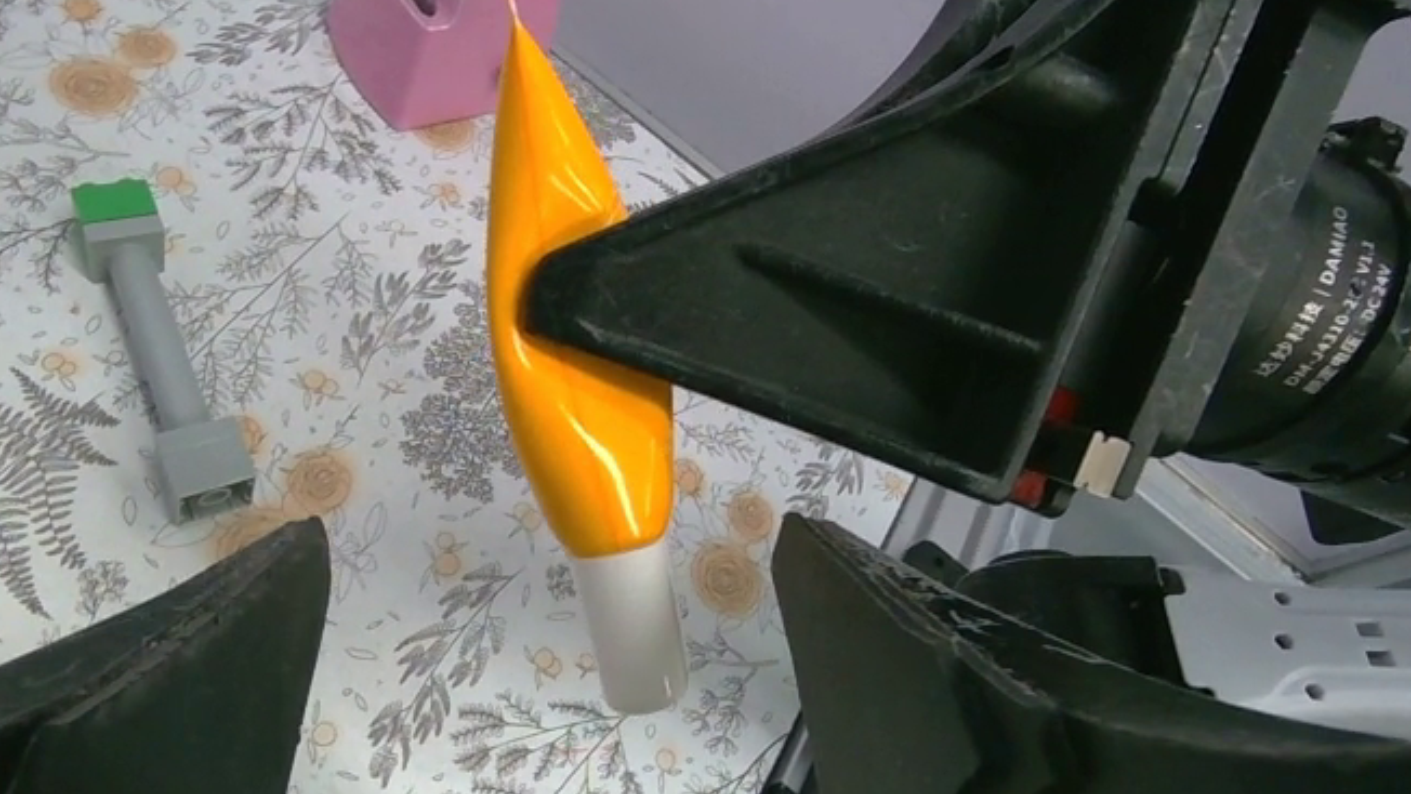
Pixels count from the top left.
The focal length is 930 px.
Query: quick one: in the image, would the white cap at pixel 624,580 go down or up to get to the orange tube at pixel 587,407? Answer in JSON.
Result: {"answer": "up"}
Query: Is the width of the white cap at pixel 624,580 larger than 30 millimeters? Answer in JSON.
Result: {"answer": false}
